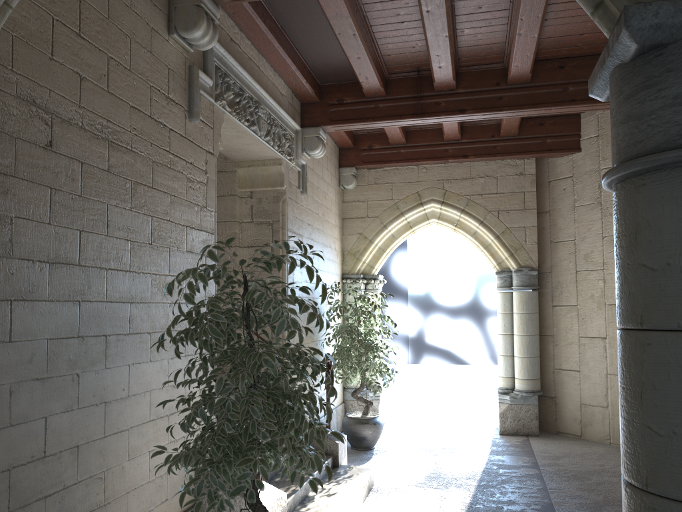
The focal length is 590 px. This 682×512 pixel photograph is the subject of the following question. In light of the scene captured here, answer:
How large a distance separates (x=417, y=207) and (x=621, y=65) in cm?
570

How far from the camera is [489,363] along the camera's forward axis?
812 cm

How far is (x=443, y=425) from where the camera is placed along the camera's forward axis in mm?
6774

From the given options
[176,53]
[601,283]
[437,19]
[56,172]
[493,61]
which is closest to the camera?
[56,172]

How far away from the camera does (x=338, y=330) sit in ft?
19.2

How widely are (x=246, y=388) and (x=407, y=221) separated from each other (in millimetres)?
4669

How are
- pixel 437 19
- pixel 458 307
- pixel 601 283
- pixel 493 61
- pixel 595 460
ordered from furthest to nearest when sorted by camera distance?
pixel 458 307
pixel 601 283
pixel 595 460
pixel 493 61
pixel 437 19

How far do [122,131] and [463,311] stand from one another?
20.8 feet

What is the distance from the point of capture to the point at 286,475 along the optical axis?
13.2 feet

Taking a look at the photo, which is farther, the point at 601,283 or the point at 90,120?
the point at 601,283

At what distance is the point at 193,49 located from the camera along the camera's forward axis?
10.4 feet

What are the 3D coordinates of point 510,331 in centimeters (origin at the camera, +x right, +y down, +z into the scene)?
(184, 52, 641)

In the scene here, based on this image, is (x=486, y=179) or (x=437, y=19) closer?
(x=437, y=19)

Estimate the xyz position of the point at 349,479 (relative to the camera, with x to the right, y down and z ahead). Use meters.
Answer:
(0.06, 1.40, 4.23)

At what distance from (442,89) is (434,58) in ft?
2.08

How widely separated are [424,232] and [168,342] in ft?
19.5

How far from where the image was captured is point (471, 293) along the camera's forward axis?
8.22 meters

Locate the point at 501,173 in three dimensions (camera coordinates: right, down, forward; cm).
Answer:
(173, -119, 638)

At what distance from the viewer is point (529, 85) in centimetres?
478

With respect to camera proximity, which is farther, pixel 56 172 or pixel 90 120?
pixel 90 120

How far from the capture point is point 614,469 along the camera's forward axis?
191 inches

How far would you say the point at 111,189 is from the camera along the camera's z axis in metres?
2.47

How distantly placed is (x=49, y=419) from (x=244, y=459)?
703 mm
